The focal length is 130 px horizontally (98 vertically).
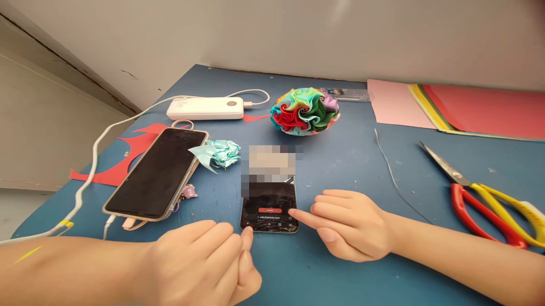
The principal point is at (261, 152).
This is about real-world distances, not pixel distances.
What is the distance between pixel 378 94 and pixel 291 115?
0.33 meters

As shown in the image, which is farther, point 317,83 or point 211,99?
point 317,83

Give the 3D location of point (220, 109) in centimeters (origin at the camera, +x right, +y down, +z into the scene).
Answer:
(-8.4, -11.7, 27.3)

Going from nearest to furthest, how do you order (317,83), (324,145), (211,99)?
(324,145) < (211,99) < (317,83)

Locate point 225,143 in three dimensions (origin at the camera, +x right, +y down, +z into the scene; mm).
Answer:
(-57, -20, 213)

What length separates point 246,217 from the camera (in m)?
0.18

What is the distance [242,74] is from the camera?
1.325 feet

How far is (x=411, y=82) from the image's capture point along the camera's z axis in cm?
37.1

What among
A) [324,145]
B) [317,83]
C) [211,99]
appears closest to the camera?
[324,145]

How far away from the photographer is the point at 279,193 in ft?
0.64

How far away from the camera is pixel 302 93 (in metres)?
0.19

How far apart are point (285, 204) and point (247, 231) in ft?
0.21

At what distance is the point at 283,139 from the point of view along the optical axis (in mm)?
262

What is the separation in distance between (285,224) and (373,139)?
0.26 meters

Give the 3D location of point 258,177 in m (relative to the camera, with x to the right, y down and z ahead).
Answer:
(-0.004, 0.050, 0.209)

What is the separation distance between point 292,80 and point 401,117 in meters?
0.29

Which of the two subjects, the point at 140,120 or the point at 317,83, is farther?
the point at 317,83

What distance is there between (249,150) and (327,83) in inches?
14.19

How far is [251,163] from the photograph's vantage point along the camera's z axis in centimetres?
22.3

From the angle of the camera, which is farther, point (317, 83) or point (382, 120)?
point (317, 83)

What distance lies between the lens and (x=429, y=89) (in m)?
0.36

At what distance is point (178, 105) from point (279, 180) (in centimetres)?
27.6

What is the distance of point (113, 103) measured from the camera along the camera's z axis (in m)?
0.77
